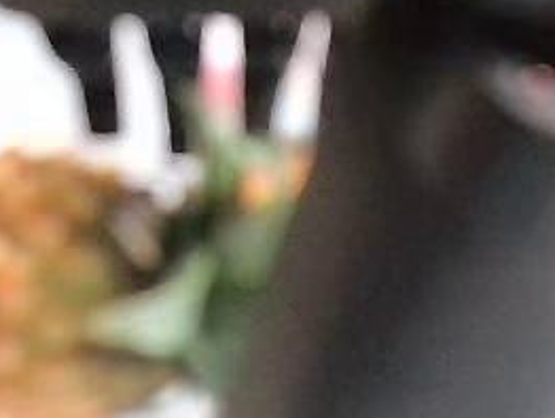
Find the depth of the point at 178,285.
About 0.121m.
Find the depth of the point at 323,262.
About 0.064m.
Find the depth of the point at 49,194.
About 0.127m.
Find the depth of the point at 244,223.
About 0.122m.
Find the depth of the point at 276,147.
About 0.138m.
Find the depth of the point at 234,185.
About 0.124m.
